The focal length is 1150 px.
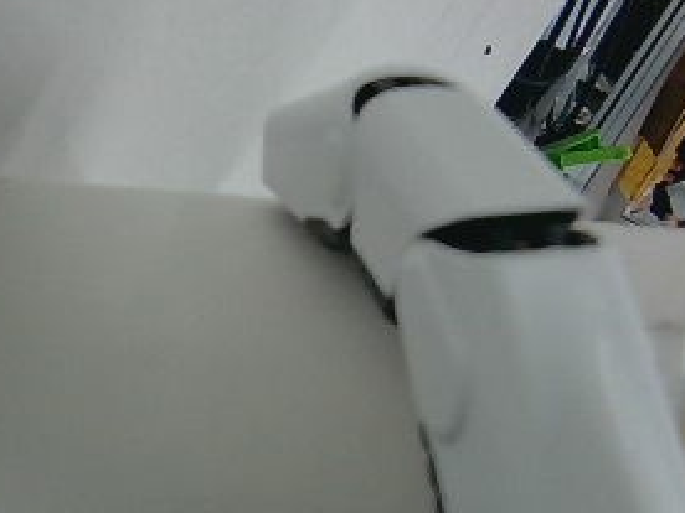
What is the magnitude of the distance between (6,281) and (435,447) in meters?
0.075

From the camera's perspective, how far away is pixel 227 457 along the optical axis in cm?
11.5

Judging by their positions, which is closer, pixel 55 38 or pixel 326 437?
pixel 326 437

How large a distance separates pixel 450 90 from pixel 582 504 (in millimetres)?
43

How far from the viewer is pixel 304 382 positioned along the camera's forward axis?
11.3 centimetres

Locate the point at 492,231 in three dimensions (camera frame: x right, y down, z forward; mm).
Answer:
(11, -2, 89)

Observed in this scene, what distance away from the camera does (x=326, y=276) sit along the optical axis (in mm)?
118

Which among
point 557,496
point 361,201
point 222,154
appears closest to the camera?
point 557,496

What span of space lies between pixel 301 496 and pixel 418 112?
3.8cm

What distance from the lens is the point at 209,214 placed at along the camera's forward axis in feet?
0.431

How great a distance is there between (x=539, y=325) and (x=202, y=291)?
0.167 ft

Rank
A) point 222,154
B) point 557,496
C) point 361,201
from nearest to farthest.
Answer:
point 557,496 < point 361,201 < point 222,154

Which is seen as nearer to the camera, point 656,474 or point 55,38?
point 656,474

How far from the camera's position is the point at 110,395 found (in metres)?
0.123

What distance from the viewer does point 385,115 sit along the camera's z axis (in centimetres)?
10.2

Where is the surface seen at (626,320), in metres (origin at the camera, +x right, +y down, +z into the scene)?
(0.019, 0.005, 0.082)

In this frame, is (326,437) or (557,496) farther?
(326,437)

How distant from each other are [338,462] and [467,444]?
32mm

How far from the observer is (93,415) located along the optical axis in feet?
0.408

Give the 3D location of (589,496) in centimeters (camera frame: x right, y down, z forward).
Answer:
(1.6, 1.5, 7.5)

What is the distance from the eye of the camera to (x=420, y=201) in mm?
92

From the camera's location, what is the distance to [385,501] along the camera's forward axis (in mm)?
108
